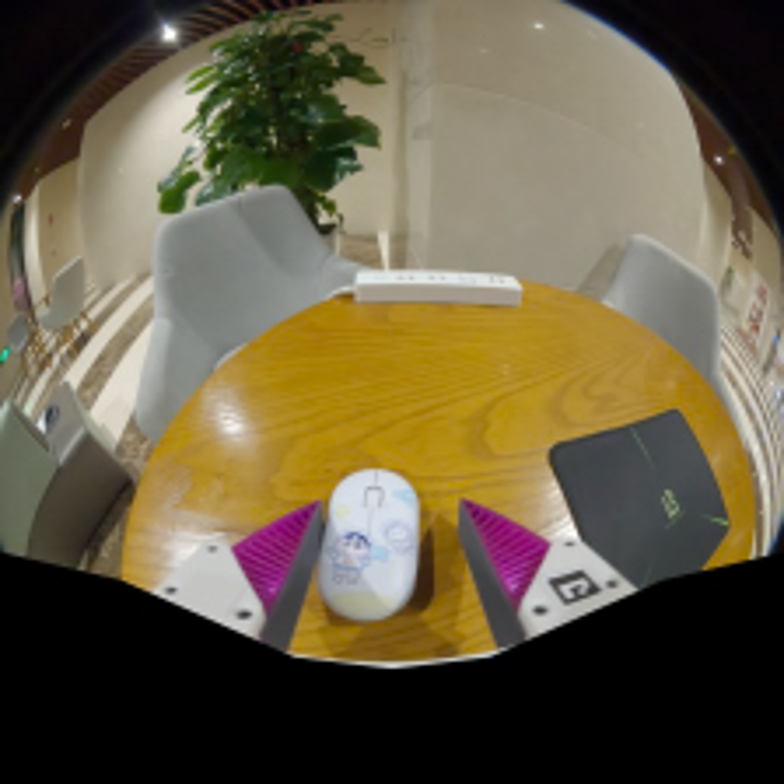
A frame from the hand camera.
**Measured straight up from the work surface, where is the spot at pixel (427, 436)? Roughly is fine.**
Its height is 0 centimetres.

